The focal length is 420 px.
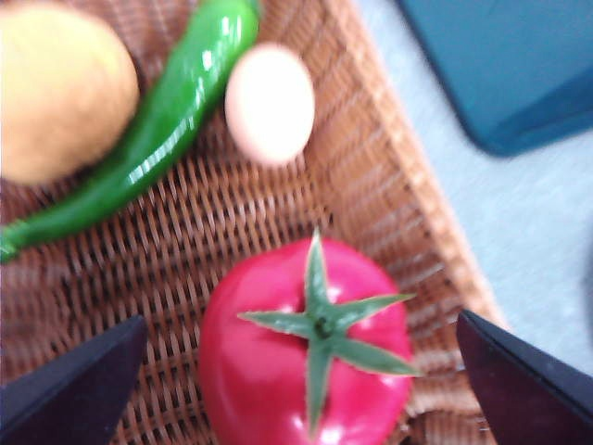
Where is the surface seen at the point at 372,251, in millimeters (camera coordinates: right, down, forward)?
(33, 14, 199)

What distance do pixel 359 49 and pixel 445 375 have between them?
0.15 metres

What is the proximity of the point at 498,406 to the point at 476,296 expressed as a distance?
6.4 cm

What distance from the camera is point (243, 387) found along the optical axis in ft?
0.42

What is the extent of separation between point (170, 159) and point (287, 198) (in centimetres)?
6.1

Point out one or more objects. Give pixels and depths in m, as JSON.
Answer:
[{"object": "tomato", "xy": [306, 356], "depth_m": 0.129}]

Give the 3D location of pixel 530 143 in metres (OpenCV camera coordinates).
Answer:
(0.137, -0.048, 0.256)

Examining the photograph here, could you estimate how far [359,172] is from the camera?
197 millimetres

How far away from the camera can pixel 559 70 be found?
277 mm

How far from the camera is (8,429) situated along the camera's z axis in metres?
0.07

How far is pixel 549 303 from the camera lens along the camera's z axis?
232 millimetres

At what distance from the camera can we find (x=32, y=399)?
0.08m

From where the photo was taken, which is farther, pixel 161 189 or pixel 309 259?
pixel 161 189

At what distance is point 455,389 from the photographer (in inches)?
6.79

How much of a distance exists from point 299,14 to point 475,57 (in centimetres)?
12.7

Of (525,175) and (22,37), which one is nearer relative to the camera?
(22,37)

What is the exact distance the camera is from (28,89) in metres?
0.15

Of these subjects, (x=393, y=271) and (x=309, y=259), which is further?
(x=393, y=271)
